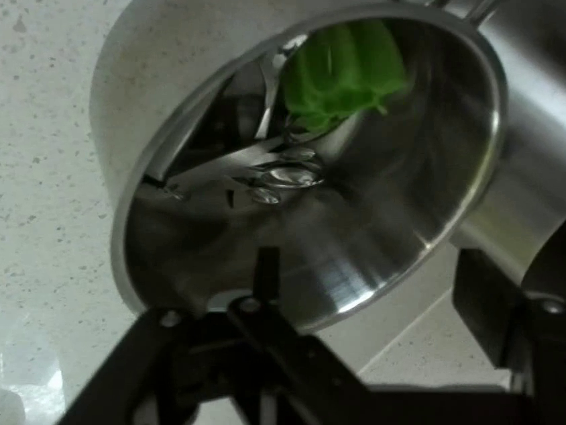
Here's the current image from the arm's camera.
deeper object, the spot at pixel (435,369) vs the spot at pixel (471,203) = spot at pixel (435,369)
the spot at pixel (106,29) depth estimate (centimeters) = 21.5
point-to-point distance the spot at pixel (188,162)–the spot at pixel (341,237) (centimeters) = 10.4
